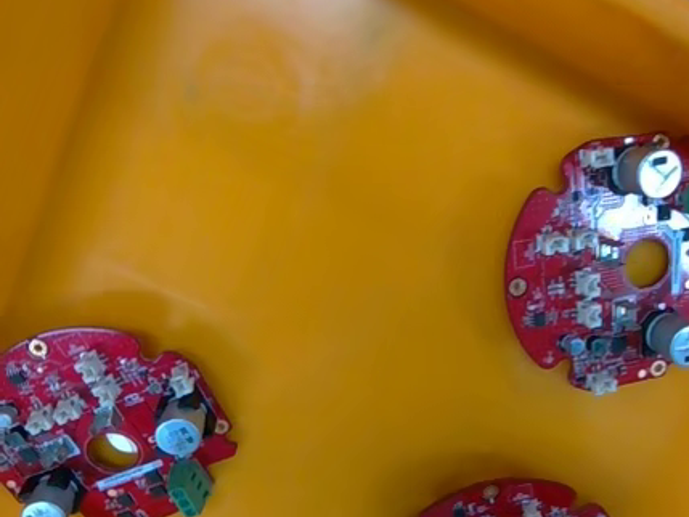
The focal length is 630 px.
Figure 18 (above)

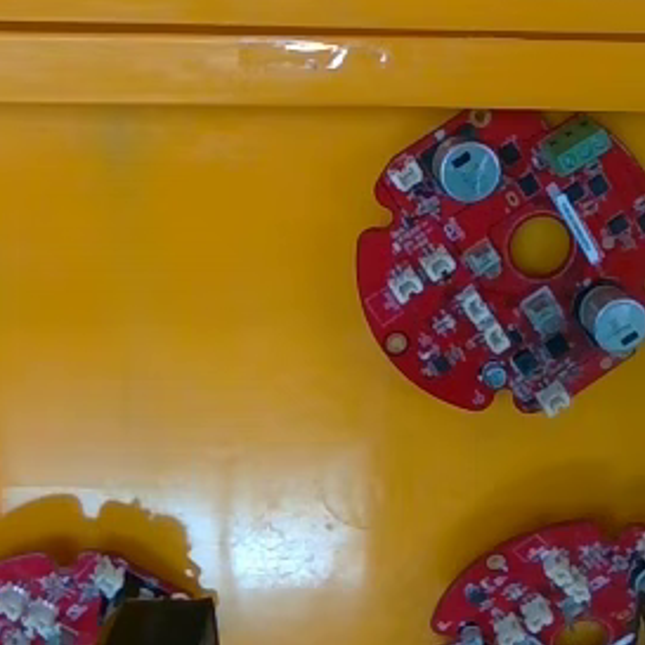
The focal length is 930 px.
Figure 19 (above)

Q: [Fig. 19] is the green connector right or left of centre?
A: right
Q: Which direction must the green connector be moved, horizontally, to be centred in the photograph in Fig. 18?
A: right
